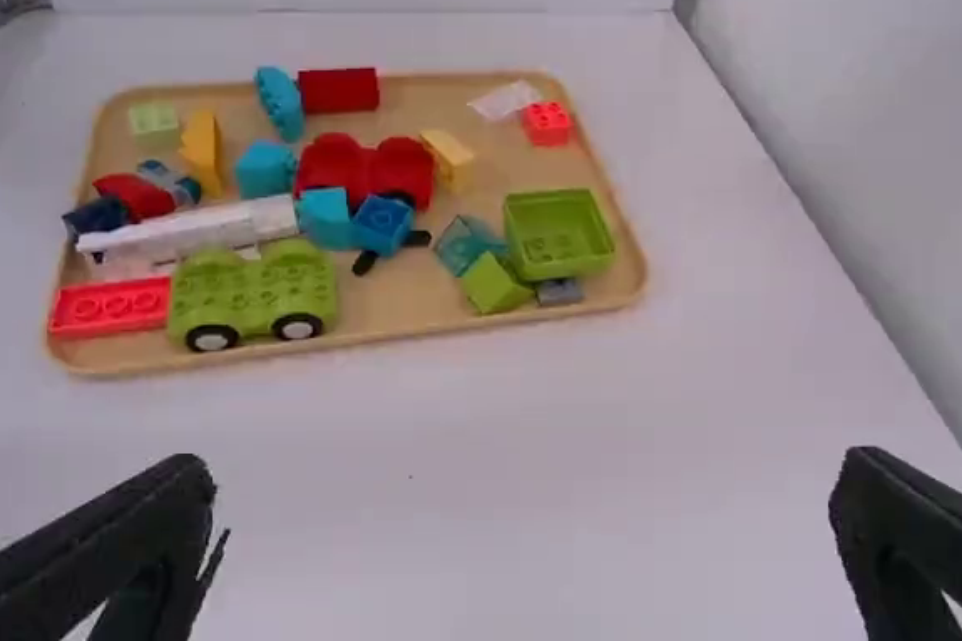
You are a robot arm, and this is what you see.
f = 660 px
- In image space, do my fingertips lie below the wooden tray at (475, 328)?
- Yes.
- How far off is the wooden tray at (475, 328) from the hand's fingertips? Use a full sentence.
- Distance from the claw tips to the wooden tray at (475, 328) is estimated at 337 millimetres.
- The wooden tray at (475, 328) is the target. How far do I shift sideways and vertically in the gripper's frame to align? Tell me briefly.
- Move 32 millimetres to the left and 163 millimetres down.
